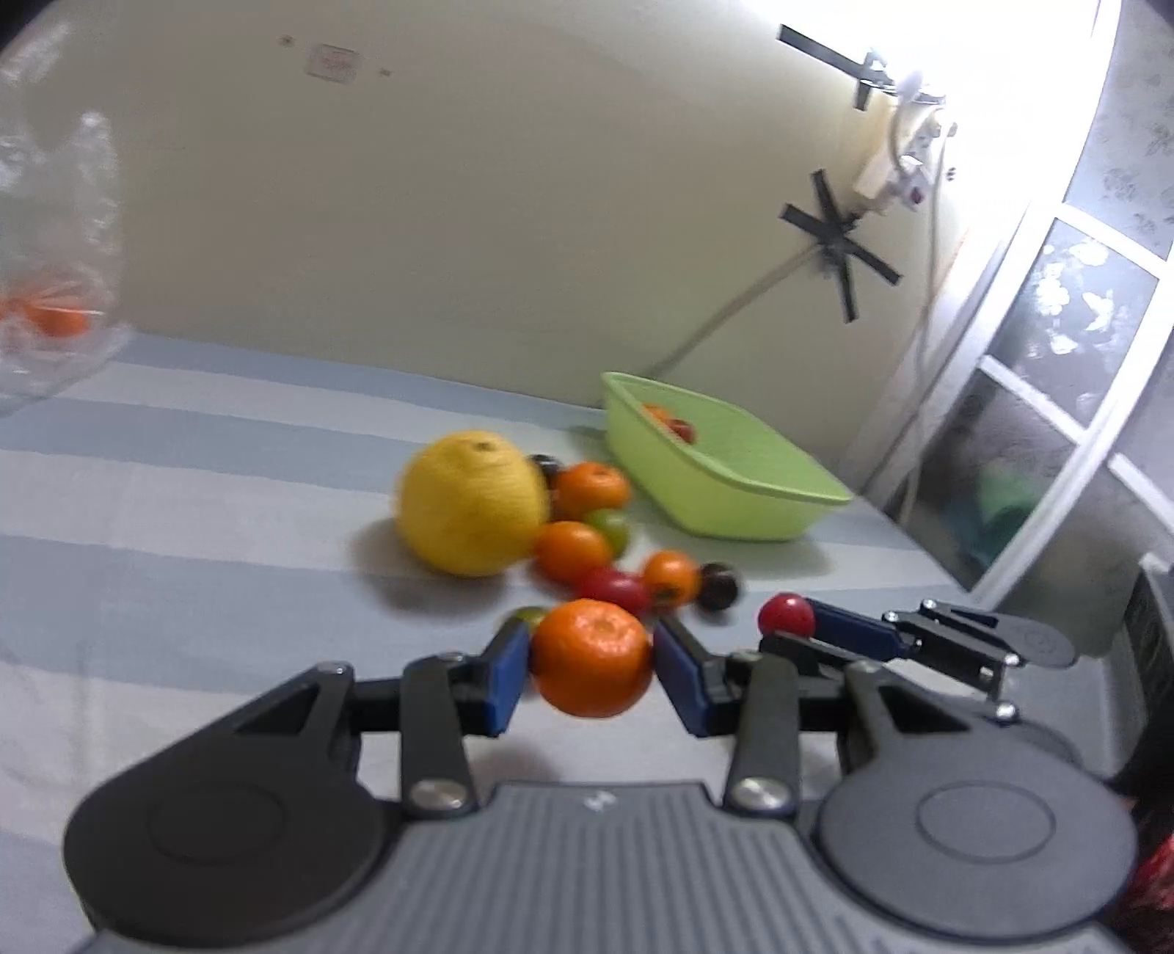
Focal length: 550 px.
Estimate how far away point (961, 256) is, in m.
0.578
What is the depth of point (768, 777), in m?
0.062
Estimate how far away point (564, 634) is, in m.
0.134
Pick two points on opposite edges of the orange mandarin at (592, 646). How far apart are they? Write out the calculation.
Physical size ≈ 3.2 cm
Edges: (588, 718), (596, 600)
Apparent size = √((596 - 588)² + (718 - 600)²) = 118 px
